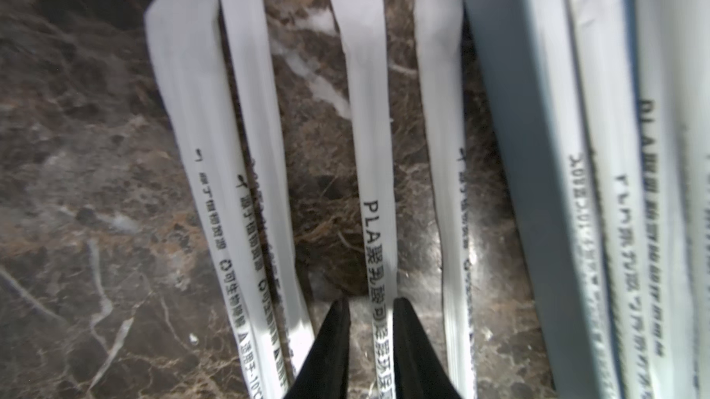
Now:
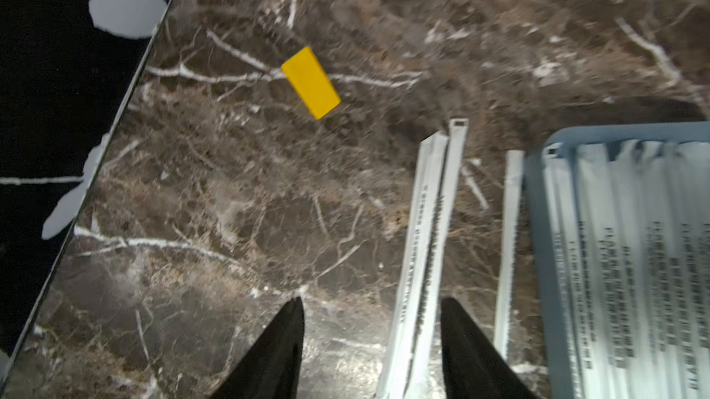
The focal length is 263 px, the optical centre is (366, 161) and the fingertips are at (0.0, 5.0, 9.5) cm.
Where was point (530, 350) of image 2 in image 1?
[523, 383]
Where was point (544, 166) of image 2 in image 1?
out of view
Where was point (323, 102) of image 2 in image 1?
out of view
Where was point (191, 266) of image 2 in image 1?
out of view
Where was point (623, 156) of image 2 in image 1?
out of view
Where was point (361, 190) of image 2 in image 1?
[72, 207]
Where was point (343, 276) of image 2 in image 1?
[133, 375]
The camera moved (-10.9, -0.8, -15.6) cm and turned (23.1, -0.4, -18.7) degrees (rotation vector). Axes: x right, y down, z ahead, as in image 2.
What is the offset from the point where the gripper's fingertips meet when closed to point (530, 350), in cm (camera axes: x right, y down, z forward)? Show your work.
Same point in image 1: (523, 383)
Lens distortion: small
Without the rotation = (523, 383) rotated by (-23.1, 0.4, 18.7) degrees = (482, 781)
Parallax in y = 781 - 350 = 431 px
Pixels from centre = 781 - 161 = 620 px
Depth = (focal length * move down - pixels from centre * move ahead) / parallax = (263 * (-0.8) - 620 * (-15.6)) / 431 = (-210.4 - (-9672)) / 431 = 9461.6 / 431 = 22.0 cm
Right of the camera: about 13.8 cm
Down from the camera: about 14.9 cm
Offset = (right, down, depth) - fingertips = (13.8, 14.9, 22.0) - (0.0, 5.0, 9.5) = (13.8, 9.9, 12.5) cm
Between the fingers? no
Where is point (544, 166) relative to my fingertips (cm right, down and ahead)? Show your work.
Same point in image 1: out of view, so can't triangulate
Estimated depth: about 21.0 cm
Right of the camera = (x - centre x) * depth / focal length = (544 - 366) * 21.0 / 263 = 14.2 cm
Down from the camera = (y - centre y) * depth / focal length = (166 - 161) * 21.0 / 263 = 0.4 cm
Offset = (right, down, depth) - fingertips = (14.2, 0.4, 21.0) - (0.0, 5.0, 9.5) = (14.2, -4.6, 11.5) cm
Between the fingers? no
